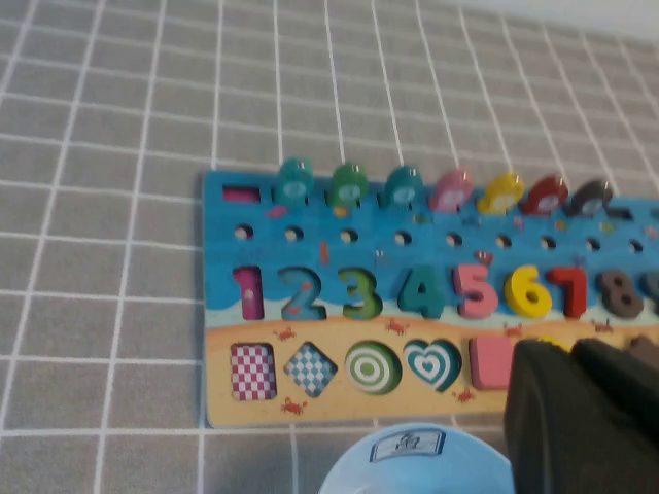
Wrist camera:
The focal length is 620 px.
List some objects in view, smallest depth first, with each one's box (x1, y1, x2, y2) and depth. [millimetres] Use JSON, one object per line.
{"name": "light blue round lid", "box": [319, 423, 515, 494], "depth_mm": 325}
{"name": "wooden number puzzle board", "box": [203, 171, 659, 426], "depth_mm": 379}
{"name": "pink square puzzle piece", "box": [470, 336, 514, 390], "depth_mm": 381}
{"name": "colorful number puzzle piece", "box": [339, 269, 383, 320], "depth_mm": 393}
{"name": "colorful number puzzle piece", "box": [397, 266, 445, 318], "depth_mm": 405}
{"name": "colorful number puzzle piece", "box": [273, 157, 314, 208], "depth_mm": 406}
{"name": "colorful number puzzle piece", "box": [453, 264, 498, 319], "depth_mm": 412}
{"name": "colorful number puzzle piece", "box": [505, 264, 552, 318], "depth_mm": 424}
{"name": "colorful number puzzle piece", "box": [380, 165, 424, 209], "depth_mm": 425}
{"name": "colorful number puzzle piece", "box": [547, 267, 587, 319], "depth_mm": 433}
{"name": "colorful number puzzle piece", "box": [598, 270, 644, 319], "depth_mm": 434}
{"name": "colorful number puzzle piece", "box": [428, 169, 474, 212], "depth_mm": 435}
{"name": "colorful number puzzle piece", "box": [477, 172, 524, 214], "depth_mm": 446}

